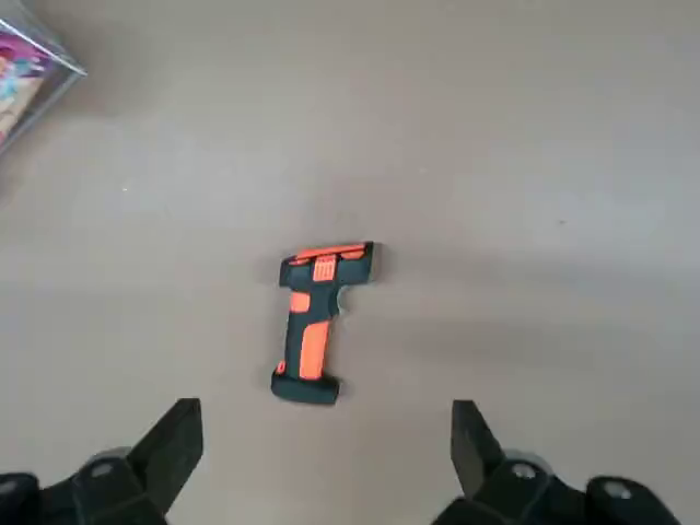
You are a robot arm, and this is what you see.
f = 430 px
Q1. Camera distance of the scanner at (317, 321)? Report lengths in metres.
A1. around 0.462 m

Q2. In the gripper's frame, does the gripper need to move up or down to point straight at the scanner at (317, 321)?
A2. down

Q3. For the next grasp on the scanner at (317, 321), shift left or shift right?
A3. left

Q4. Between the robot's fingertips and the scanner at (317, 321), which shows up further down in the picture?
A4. the robot's fingertips

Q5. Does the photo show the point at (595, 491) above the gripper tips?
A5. no

